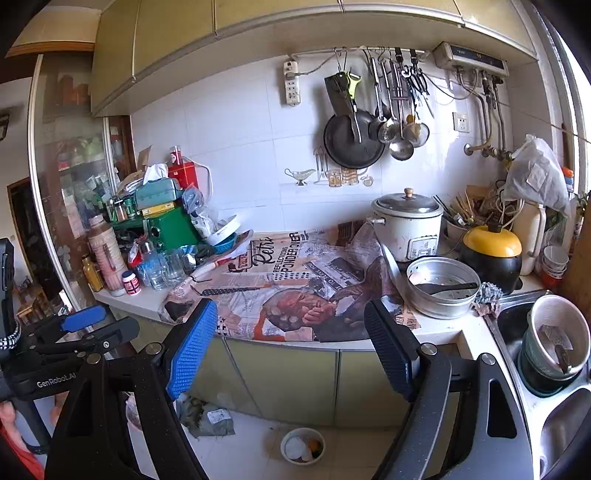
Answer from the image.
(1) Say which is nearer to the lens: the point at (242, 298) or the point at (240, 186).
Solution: the point at (242, 298)
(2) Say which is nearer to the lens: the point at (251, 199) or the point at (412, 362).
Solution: the point at (412, 362)
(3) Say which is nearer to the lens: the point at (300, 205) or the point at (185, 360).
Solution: the point at (185, 360)
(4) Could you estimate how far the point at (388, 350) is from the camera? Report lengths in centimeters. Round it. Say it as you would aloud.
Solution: eight centimetres
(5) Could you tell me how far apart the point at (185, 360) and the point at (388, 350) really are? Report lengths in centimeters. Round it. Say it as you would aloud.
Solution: eight centimetres
